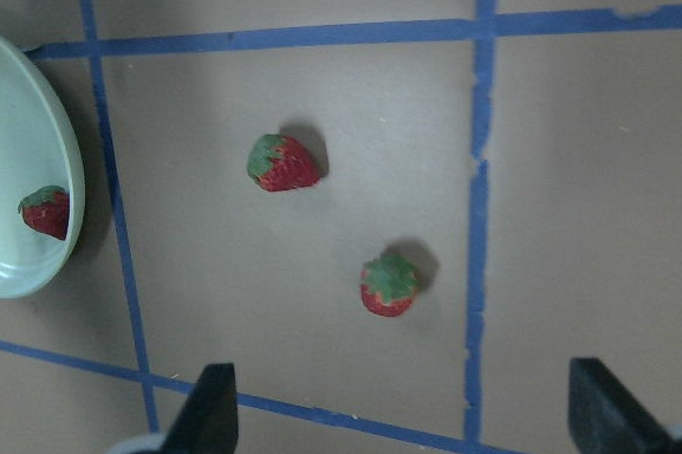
> In this image, is the neighbour strawberry @ column 388, row 277 less than 18 centimetres from the tips of the fingers? (Y/N)
Y
